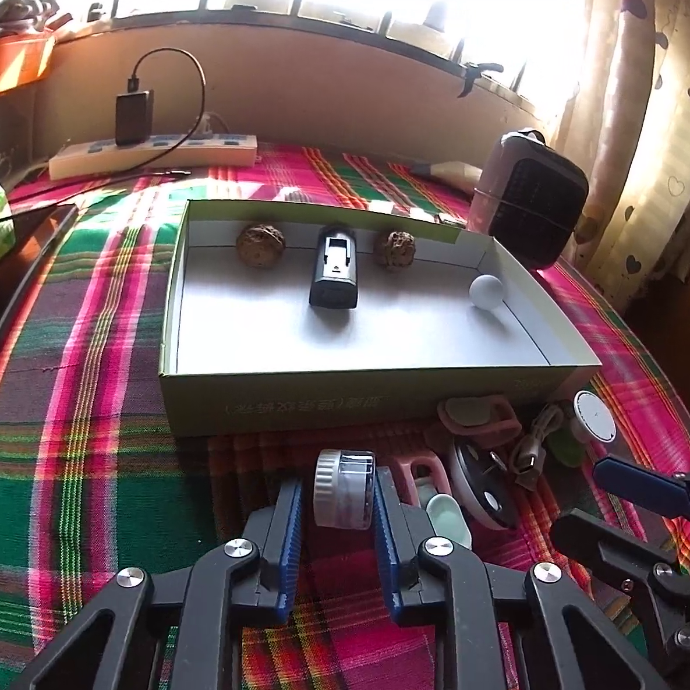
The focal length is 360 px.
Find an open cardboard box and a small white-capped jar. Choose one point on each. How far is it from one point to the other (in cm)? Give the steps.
Open cardboard box: pixel (336, 399), depth: about 13.2 cm
Small white-capped jar: pixel (343, 489), depth: about 10.5 cm
Difference in the image plane: about 2.6 cm
Depth difference = 13.2 - 10.5 = 2.7 cm
Distance = sqrt(difference in the image plane^2 + depth difference^2) = sqrt(2.6^2 + 2.7^2) = 3.7 cm
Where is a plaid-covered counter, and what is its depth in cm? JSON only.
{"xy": [45, 457], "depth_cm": 10.7}
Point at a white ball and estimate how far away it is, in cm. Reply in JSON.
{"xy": [486, 292], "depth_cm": 23.1}
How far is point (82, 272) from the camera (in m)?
0.175
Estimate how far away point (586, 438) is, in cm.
15.3
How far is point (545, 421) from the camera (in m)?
0.172
